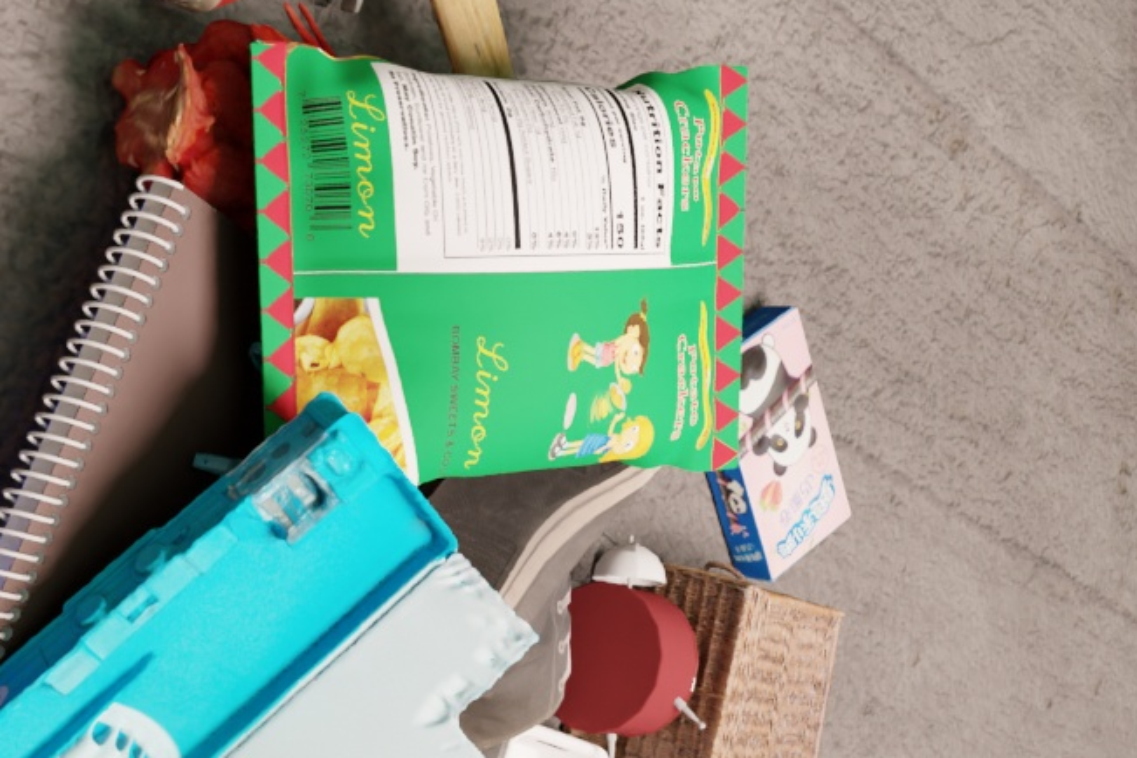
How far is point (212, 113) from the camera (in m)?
0.660
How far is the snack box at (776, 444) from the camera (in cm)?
101.3
